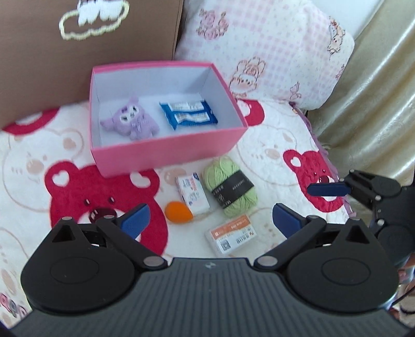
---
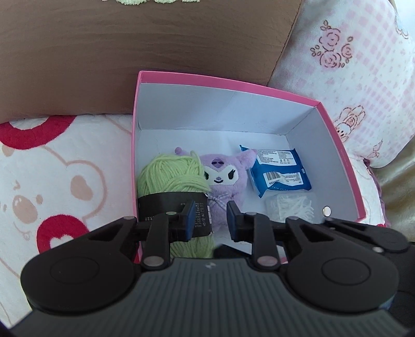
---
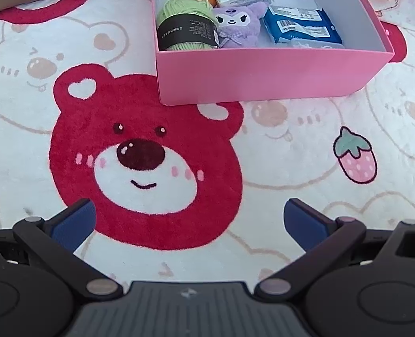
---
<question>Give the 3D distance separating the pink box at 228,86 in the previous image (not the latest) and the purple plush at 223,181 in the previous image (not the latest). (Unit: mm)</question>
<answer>Around 118 mm.</answer>
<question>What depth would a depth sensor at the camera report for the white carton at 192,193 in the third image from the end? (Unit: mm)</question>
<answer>Around 368 mm.</answer>
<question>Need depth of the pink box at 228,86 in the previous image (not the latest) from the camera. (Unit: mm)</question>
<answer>Around 225 mm.</answer>
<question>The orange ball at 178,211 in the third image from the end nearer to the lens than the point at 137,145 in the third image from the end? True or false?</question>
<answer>False.</answer>
